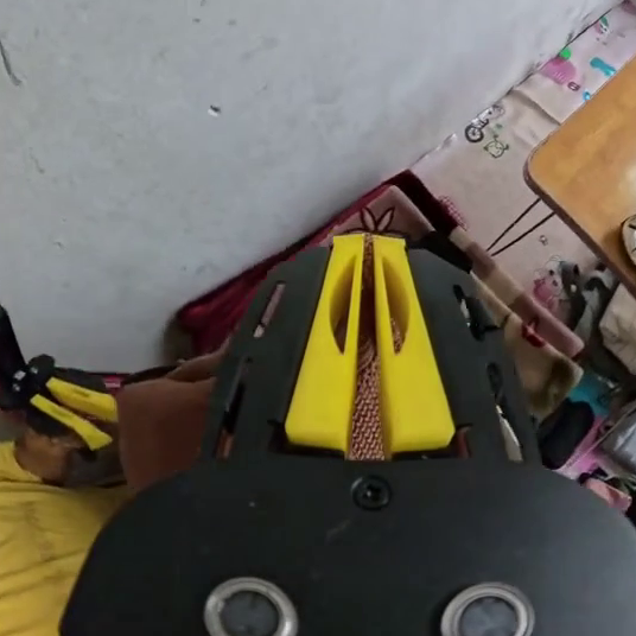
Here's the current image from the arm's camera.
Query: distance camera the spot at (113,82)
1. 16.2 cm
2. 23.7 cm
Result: 2.
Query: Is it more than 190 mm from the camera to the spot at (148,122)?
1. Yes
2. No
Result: 1.
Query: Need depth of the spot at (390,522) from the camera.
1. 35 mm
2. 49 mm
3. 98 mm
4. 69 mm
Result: 2.
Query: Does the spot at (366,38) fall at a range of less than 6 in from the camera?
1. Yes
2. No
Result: 2.
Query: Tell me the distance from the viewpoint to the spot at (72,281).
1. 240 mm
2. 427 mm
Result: 2.
